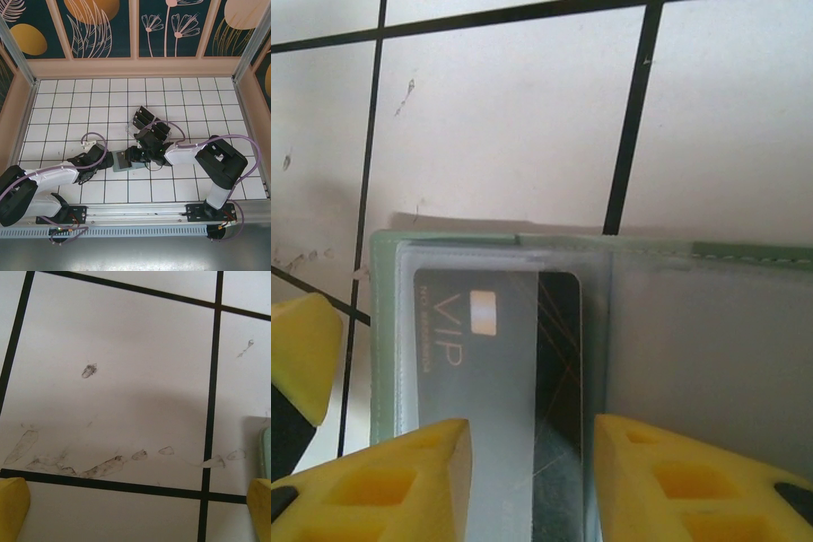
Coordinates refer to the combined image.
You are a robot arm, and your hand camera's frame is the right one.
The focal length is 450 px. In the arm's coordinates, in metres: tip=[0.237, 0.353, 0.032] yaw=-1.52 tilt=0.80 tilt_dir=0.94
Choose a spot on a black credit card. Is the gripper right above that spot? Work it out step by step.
Black credit card: pixel (499, 361)
Going straight down, the gripper lands at: (569, 422)
Error right in the picture ~ -0.019 m
Error up in the picture ~ 0.013 m
Picture right, in the arm's axes = (cos(yaw), sin(yaw)) = (cos(-1.52), sin(-1.52)) = (0.051, -0.999)
Picture up, in the arm's axes = (-sin(yaw), cos(yaw)) = (0.999, 0.051)
Move = error right * picture right + error up * picture up = -0.019 * (0.051, -0.999) + 0.013 * (0.999, 0.051) = (0.012, 0.020) m
Target = tip + move = (0.237, 0.353) + (0.012, 0.020) = (0.249, 0.373) m
Distance to move = sqrt(0.012**2 + 0.020**2) = 0.023 m
Lined up (within 0.02 m)? 0.023 >= 0.02, so no
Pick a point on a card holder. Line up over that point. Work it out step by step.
Card holder: pixel (725, 339)
Going straight down, the gripper lands at: (569, 422)
Error right in the picture ~ 0.033 m
Error up in the picture ~ 0.021 m
Picture right, in the arm's axes = (cos(yaw), sin(yaw)) = (cos(-1.52), sin(-1.52)) = (0.051, -0.999)
Picture up, in the arm's axes = (-sin(yaw), cos(yaw)) = (0.999, 0.051)
Move = error right * picture right + error up * picture up = 0.033 * (0.051, -0.999) + 0.021 * (0.999, 0.051) = (0.023, -0.032) m
Target = tip + move = (0.237, 0.353) + (0.023, -0.032) = (0.260, 0.321) m
Distance to move = sqrt(0.023**2 + (-0.032)**2) = 0.039 m
Lined up before moving (within 0.02 m)? 0.039 >= 0.02, so no
